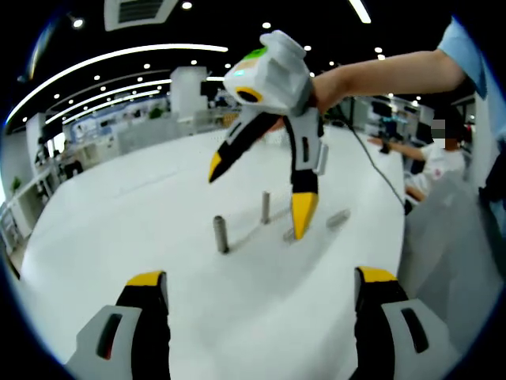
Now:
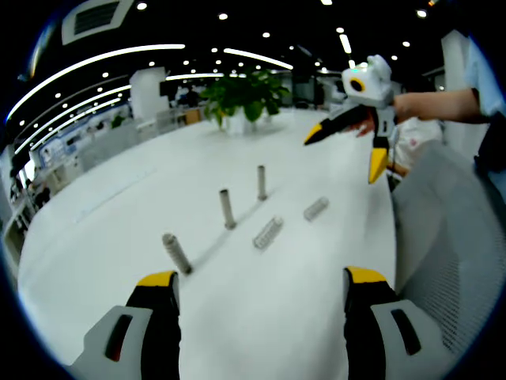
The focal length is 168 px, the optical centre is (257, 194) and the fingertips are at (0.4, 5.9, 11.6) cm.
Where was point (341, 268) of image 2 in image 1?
[353, 268]
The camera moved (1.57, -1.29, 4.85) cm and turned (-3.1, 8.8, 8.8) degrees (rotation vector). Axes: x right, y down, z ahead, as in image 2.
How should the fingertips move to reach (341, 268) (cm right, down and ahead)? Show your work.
Match in image 1: (353, 268)
Lens distortion: significant, but it mostly cancels in the depth
Without the rotation = (353, 268) rotated by (3.1, -8.8, -8.8) degrees = (328, 240)
Shift in y = 240 - 268 = -28 px
Pixels from centre = 240 - 194 = 46 px
Depth = (focal length · move down - pixels from centre · move ahead) / shift = (168 · (-1.29) - 46 · 4.85) / (-28) = (-216.72 - 223.1) / (-28) = -439.82 / (-28) = 15.7 cm
Right of the camera ≈ 9.3 cm
Down from the camera ≈ 8.3 cm
From the fingertips = (right, down, depth) - fingertips = (9.3, 8.3, 15.7) - (0.4, 5.9, 11.6) = (8.9, 2.4, 4.1) cm
Between the fingers? no
